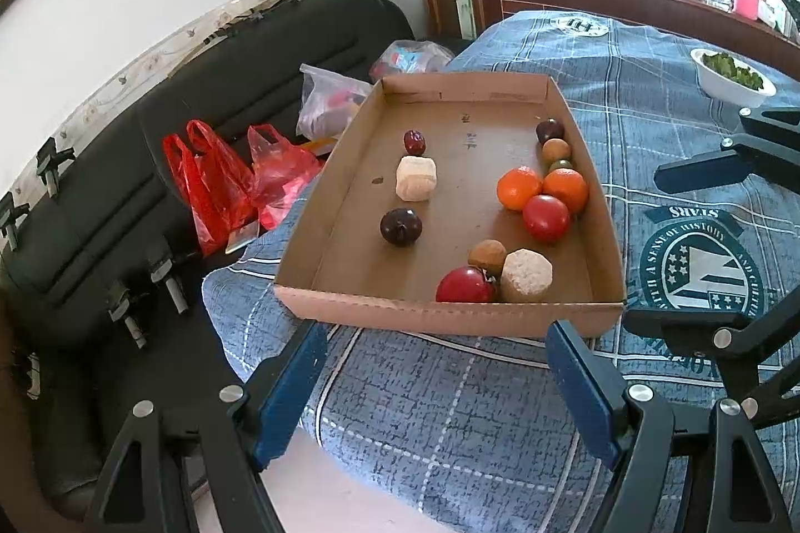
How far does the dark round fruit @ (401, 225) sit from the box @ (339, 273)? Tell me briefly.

approx 0.055 m

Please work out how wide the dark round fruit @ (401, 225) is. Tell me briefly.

Approximately 0.027 m.

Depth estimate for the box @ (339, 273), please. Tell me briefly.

Somewhere near 0.230 m.

